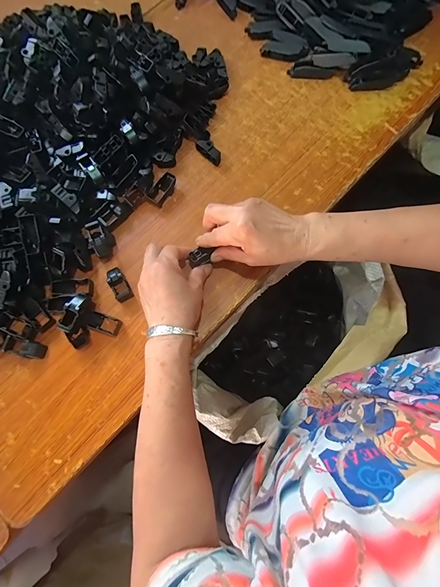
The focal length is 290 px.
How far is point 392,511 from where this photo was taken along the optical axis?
19.1cm

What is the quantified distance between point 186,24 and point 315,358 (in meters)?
0.637

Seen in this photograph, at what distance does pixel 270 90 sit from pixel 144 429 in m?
0.539

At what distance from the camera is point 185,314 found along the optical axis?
331mm

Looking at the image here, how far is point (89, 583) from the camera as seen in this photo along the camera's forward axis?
0.585 meters

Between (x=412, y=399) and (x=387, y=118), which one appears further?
(x=387, y=118)

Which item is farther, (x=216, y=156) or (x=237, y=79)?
(x=237, y=79)

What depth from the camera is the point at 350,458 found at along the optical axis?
235 mm

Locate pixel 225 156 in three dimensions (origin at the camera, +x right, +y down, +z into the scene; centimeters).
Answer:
(0.9, -21.6, 46.0)

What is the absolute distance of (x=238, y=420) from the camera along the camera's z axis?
16.53 inches

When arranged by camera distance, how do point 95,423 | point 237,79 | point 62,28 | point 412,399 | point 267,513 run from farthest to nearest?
point 237,79 > point 62,28 > point 95,423 > point 267,513 > point 412,399

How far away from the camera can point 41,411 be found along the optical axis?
37.3cm

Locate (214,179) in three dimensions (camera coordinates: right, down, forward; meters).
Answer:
(-0.009, -0.177, 0.453)

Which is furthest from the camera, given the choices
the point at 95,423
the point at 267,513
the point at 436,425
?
the point at 95,423

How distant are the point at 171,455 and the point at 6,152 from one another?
1.541 ft

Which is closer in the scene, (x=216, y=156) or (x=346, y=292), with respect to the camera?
(x=216, y=156)

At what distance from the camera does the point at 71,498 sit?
864mm

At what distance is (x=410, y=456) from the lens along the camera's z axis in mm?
217

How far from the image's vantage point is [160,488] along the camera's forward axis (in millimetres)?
268

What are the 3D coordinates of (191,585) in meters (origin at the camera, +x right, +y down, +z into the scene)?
(-0.021, 0.209, 0.209)

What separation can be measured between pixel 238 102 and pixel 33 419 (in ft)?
1.836

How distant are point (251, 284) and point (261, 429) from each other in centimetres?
20.7

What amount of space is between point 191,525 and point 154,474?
5.4 centimetres
